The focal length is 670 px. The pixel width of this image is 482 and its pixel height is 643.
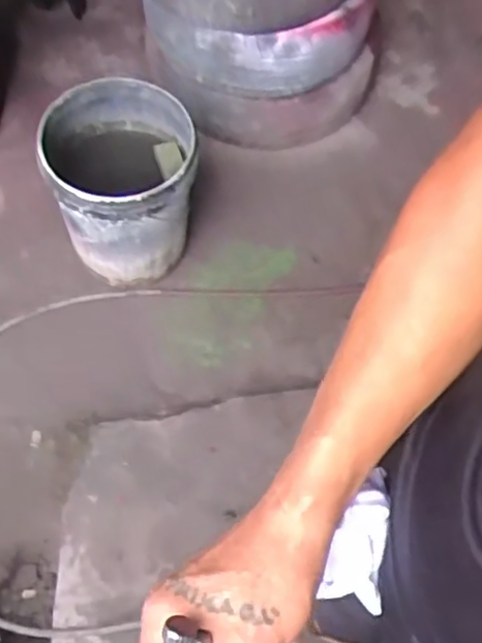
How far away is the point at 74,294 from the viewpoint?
160.2 centimetres

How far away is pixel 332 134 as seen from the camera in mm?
1754

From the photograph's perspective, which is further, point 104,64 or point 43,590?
point 104,64

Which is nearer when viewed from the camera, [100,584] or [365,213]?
[100,584]

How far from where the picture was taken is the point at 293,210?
5.269 feet

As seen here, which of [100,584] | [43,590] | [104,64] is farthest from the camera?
[104,64]

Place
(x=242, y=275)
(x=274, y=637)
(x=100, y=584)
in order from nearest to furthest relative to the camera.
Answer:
(x=274, y=637) < (x=100, y=584) < (x=242, y=275)

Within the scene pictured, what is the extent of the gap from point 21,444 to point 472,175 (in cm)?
123.9

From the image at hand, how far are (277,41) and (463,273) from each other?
1232mm

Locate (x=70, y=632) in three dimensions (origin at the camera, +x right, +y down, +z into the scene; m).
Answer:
(-0.308, 0.563, 1.187)

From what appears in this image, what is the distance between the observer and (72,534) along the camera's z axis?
1.270 meters

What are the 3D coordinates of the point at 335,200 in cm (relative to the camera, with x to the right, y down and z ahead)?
(22.2, -28.5, 158.7)

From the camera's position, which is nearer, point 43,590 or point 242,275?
point 43,590

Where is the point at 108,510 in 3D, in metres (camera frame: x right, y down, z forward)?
(-0.256, 0.364, 1.272)

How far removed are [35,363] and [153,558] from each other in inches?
19.51

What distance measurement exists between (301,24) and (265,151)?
0.371 meters

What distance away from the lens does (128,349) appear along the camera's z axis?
147.5 cm

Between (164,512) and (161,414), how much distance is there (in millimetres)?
250

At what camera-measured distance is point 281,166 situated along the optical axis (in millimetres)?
1747

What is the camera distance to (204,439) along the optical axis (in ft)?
4.398

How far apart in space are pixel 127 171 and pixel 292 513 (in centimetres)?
120.0

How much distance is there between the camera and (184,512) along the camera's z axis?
4.174 feet

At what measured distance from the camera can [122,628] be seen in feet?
3.845
